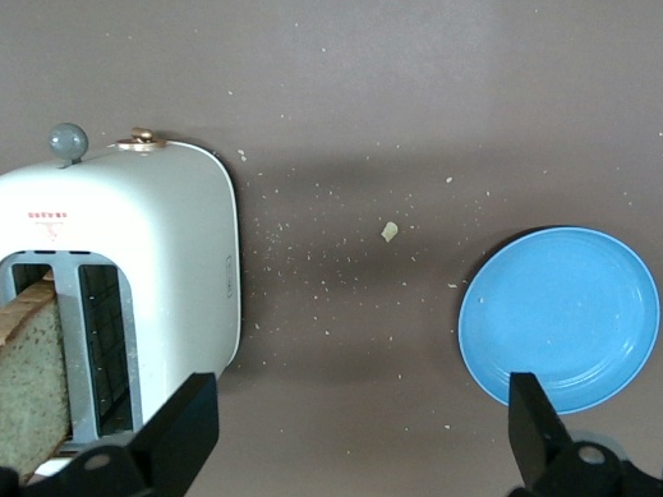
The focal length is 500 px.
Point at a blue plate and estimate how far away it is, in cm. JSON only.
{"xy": [561, 305], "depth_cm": 49.4}
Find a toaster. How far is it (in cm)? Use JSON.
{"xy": [127, 222], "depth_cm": 30.7}
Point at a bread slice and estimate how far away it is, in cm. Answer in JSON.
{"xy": [27, 423], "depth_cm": 30.1}
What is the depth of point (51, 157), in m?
0.455
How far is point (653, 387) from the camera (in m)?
0.522
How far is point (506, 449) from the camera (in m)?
0.533
